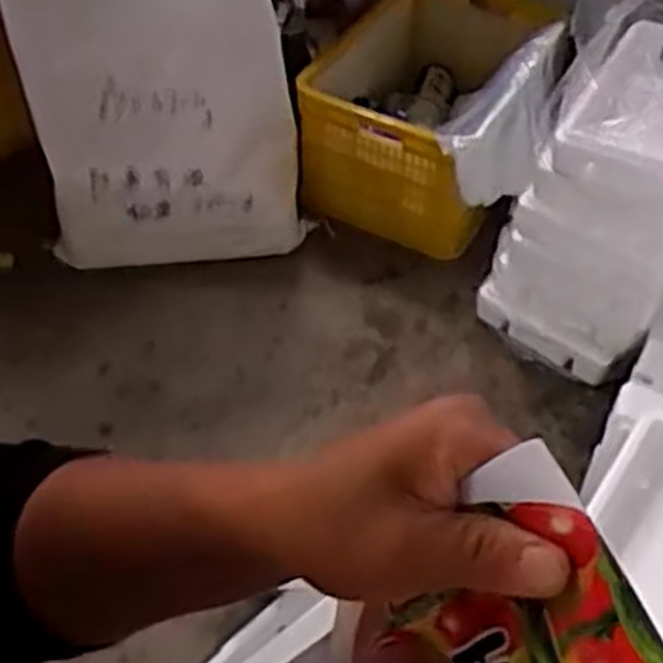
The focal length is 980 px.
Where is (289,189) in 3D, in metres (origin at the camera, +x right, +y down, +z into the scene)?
(-0.084, -0.284, 1.948)

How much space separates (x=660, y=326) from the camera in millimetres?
1607

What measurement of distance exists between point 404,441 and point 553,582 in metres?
0.054

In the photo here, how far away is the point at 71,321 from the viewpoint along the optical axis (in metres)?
1.842

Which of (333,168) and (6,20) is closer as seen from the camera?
(6,20)

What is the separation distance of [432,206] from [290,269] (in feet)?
0.965

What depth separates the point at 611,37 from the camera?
155.3cm

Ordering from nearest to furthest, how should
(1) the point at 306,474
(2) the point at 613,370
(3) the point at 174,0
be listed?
(1) the point at 306,474 → (3) the point at 174,0 → (2) the point at 613,370

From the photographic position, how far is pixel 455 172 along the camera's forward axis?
1754 millimetres

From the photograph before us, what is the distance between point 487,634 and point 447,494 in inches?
1.79

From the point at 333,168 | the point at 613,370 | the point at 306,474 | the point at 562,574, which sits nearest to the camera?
the point at 562,574

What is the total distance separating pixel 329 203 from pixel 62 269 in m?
0.525

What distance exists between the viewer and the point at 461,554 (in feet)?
0.859

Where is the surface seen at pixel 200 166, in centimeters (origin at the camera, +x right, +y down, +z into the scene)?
(-22.1, -27.9, 165.5)

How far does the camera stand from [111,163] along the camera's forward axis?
167.6cm

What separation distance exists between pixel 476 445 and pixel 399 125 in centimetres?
155.0

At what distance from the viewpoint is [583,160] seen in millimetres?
1435

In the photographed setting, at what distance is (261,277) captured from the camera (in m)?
1.858

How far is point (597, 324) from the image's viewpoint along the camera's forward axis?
1.633m

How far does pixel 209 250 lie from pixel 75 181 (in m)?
0.268

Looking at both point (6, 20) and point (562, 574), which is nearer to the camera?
point (562, 574)

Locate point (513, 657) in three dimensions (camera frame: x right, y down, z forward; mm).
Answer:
(51, 90, 275)

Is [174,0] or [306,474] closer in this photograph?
[306,474]
